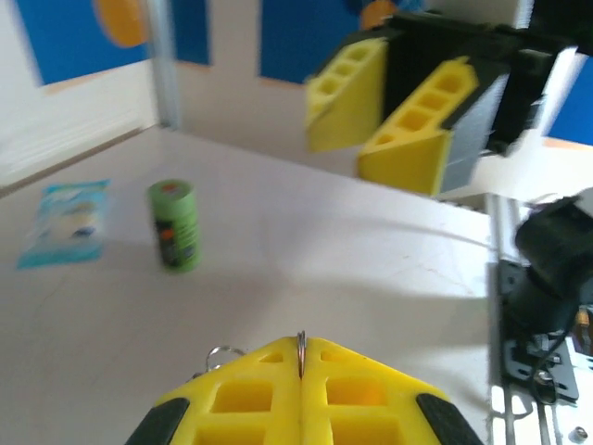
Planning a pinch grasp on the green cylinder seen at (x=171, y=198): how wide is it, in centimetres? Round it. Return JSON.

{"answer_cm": 5}

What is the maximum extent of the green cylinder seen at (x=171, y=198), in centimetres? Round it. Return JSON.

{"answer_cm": 11}

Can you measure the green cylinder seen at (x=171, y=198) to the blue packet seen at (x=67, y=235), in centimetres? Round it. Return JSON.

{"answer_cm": 19}

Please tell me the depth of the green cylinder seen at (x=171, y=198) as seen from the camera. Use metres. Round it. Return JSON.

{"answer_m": 0.40}

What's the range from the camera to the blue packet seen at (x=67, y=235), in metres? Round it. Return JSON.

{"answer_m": 0.48}

